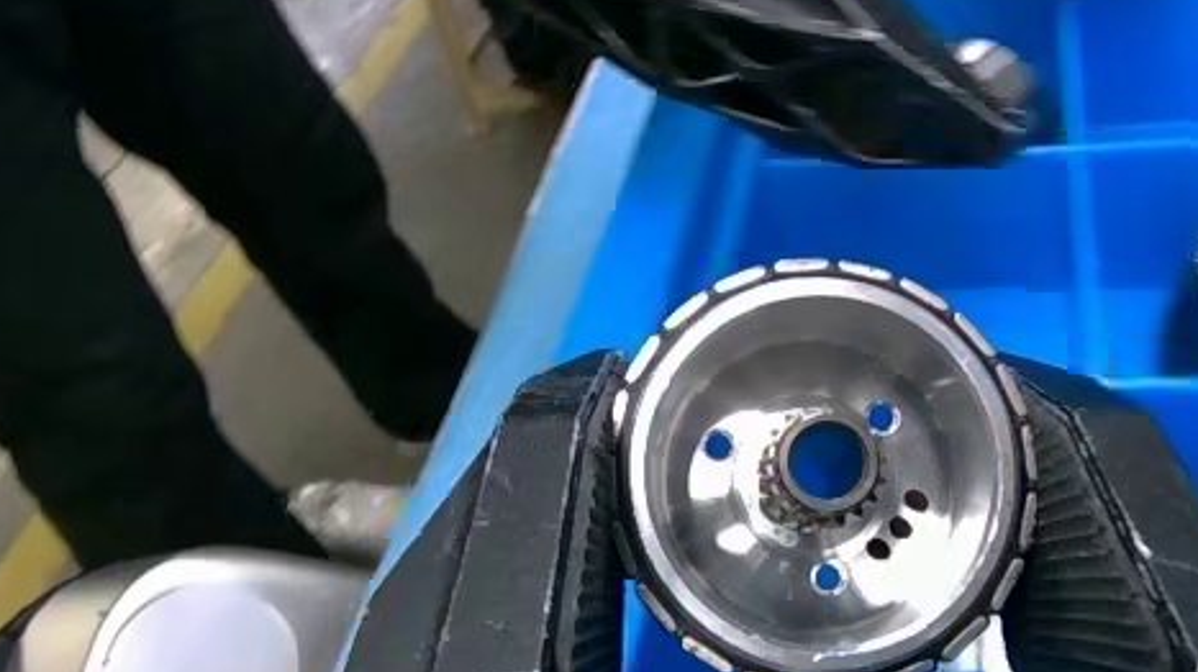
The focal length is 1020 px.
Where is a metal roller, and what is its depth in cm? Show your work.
Location: (827, 445)
Edge pixels: (624, 478), (1029, 478)
Size in the image = 1029 - 624 = 405 px
Real size ~ 3.3 cm
Depth = focal length * real size / size in the image = 1020 * 3.3 / 405 = 8.3 cm
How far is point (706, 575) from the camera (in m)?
0.08
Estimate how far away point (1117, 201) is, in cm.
16.7
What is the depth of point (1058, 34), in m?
0.19
